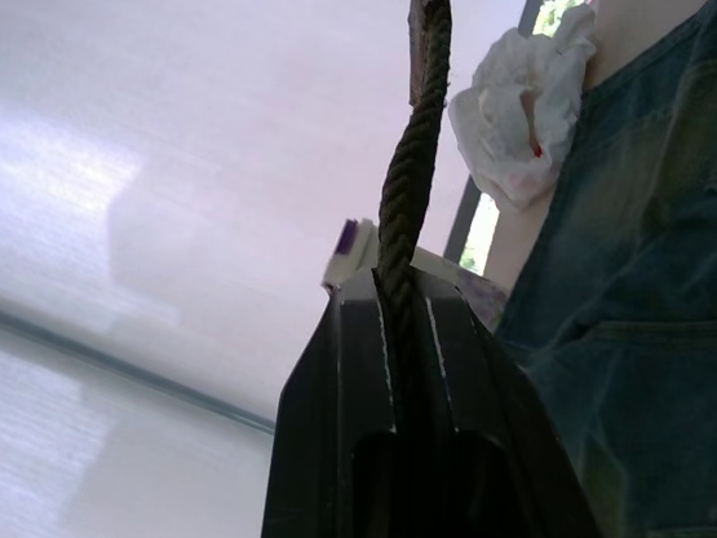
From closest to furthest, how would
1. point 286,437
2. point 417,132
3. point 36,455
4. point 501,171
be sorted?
point 286,437 → point 417,132 → point 501,171 → point 36,455

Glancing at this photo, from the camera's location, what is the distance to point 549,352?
34.5cm

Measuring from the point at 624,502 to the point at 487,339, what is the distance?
222 mm

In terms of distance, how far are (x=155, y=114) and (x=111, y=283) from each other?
0.934 ft

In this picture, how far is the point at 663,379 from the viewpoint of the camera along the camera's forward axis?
0.797 ft

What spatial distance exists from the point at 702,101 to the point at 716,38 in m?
0.047

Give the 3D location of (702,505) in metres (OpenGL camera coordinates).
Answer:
(0.135, -0.092, -0.203)

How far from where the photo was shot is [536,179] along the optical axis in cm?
50.1

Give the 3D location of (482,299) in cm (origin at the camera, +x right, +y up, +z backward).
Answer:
(11.5, -2.8, -47.7)

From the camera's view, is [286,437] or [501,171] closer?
[286,437]

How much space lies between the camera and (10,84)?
0.789m

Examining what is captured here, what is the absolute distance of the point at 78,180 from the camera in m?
0.783

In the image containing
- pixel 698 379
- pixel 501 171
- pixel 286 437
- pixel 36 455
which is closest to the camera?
pixel 286 437

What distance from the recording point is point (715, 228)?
24.1 cm

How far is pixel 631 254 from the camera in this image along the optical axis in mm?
299

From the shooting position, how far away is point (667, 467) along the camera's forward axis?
22.4 cm

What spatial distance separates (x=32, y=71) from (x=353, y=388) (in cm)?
96.4

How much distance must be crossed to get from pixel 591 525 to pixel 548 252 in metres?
0.382

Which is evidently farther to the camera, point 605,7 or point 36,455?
point 36,455

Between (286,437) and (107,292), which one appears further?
(107,292)

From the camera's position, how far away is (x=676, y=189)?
286 millimetres

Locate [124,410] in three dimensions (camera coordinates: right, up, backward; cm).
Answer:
(-33.3, -20.1, -72.0)

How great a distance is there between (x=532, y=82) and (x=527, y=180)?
10.1 cm
